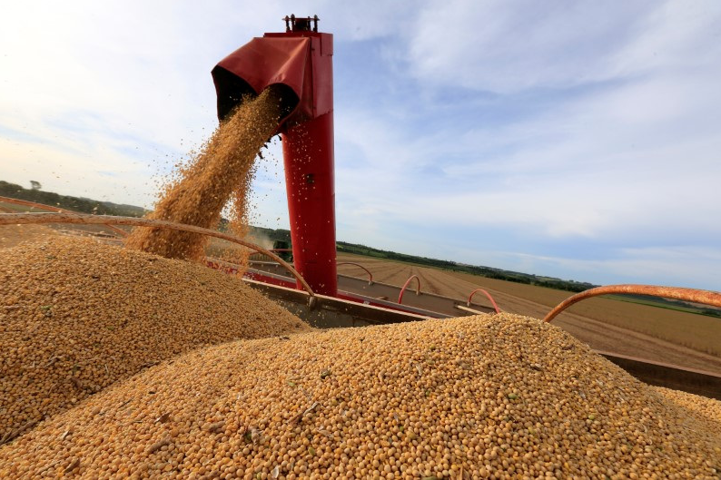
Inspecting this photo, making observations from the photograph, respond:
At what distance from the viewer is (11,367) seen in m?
1.46

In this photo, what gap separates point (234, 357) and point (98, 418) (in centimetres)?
59

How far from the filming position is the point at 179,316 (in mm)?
2133

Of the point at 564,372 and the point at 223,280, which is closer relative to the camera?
the point at 564,372

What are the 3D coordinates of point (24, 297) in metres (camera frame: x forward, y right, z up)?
(1.83, -1.90, -0.32)

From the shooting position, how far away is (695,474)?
108 cm

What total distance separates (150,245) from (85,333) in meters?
1.35

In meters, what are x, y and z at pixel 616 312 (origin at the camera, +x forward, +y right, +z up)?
(13.30, 10.49, -2.98)

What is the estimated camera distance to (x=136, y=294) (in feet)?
6.82

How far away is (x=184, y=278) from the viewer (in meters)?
2.47

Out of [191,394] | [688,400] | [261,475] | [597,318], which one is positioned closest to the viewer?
[261,475]

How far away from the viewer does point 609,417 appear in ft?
4.16

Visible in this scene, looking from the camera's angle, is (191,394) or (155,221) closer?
(191,394)

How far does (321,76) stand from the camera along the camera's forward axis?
3.15 meters

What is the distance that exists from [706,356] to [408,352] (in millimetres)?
10111

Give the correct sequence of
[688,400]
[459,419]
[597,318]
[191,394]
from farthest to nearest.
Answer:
1. [597,318]
2. [688,400]
3. [191,394]
4. [459,419]

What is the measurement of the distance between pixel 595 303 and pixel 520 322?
51.6 ft

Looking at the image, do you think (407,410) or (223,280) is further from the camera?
(223,280)

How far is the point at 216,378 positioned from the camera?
4.96 ft

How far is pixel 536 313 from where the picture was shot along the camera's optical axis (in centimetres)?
1045

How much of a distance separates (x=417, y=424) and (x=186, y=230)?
217 centimetres

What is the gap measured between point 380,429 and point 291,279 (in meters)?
4.74

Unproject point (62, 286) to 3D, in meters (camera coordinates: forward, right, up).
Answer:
(1.97, -1.81, -0.28)
